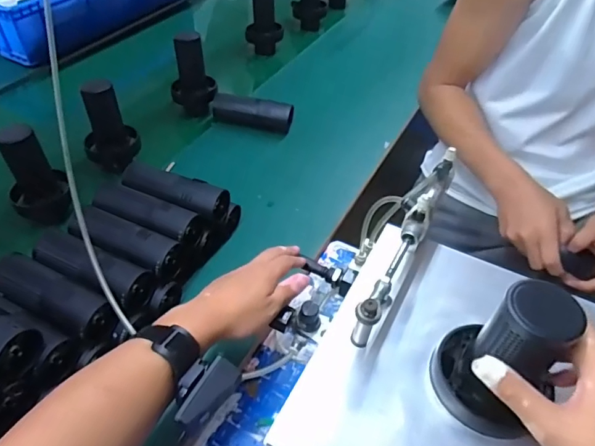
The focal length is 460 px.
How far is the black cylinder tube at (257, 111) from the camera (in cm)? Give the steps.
Opposite edges: (210, 103), (292, 120)
Real size ≈ 17.3 cm
Apparent size = √((292 − 210)² + (120 − 103)²) = 84 px
Depth = focal length × real size / apparent size = 460 × 17.3 / 84 = 94.7 cm
